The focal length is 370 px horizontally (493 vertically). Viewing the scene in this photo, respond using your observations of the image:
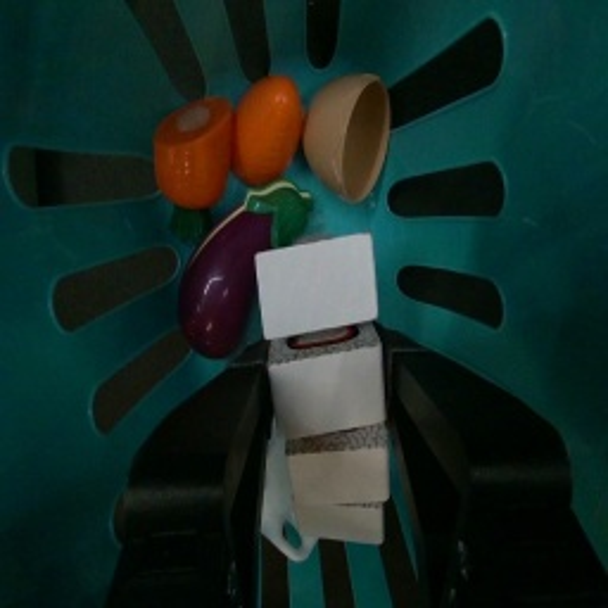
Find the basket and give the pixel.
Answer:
(72, 357)

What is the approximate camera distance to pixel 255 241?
16.4 cm

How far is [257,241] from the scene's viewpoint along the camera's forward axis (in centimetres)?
16.4

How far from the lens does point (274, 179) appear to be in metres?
0.17
